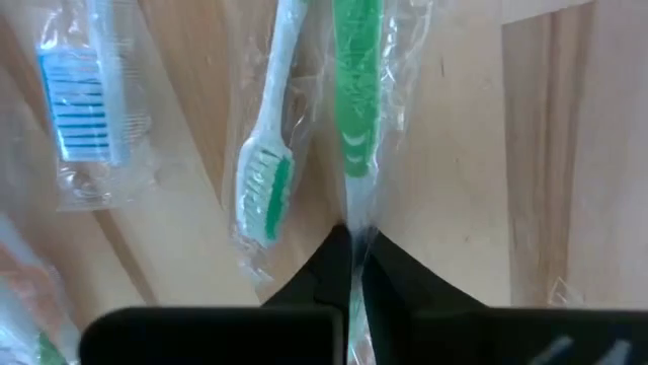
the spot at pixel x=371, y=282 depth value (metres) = 0.085
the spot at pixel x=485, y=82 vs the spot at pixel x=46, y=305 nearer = spot at pixel x=485, y=82
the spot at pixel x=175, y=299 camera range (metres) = 0.120
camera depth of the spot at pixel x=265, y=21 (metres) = 0.082
